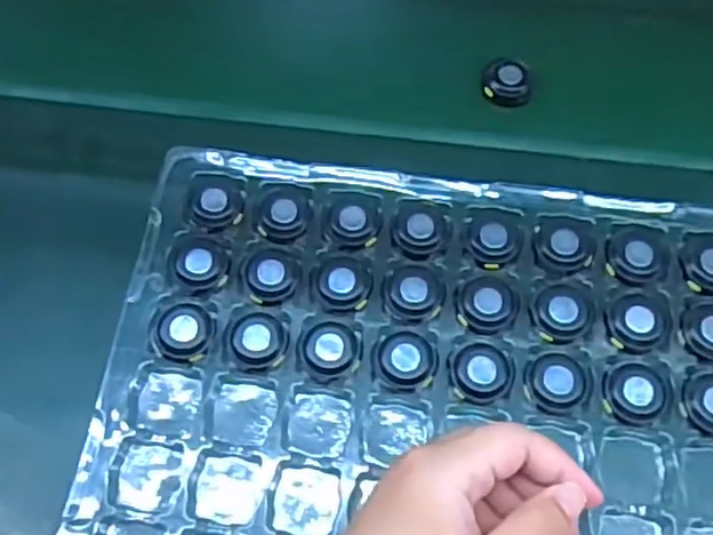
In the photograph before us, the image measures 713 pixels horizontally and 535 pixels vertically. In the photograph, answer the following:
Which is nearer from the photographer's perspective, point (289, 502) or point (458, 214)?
point (289, 502)

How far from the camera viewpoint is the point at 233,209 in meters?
0.404

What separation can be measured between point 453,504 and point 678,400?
15.5cm

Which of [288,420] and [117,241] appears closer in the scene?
[288,420]

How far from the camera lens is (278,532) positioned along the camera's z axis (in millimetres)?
337

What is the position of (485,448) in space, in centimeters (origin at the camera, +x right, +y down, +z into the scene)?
(4.8, 6.7, 27.7)

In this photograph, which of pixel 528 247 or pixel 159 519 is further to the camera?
pixel 528 247

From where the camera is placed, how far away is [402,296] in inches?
14.99

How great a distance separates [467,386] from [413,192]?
4.33 inches

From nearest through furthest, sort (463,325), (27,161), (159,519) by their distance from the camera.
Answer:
(159,519)
(463,325)
(27,161)

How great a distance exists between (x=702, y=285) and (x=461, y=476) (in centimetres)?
19.3

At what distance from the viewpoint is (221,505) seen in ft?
1.155

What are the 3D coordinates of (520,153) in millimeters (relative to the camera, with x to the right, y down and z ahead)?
(96, -67, 441)

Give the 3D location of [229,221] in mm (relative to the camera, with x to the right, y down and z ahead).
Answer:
(-69, -25, 402)

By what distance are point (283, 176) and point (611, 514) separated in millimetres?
238

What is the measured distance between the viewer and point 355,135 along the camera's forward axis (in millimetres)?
448

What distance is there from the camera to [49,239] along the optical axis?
40.7 cm

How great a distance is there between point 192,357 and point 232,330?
0.078 feet

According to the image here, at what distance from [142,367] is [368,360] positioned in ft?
0.366

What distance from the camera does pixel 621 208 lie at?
0.403m

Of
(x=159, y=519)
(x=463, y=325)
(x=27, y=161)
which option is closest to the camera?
(x=159, y=519)

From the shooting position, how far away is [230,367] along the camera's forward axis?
0.368m

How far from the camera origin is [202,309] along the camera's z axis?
37.9cm
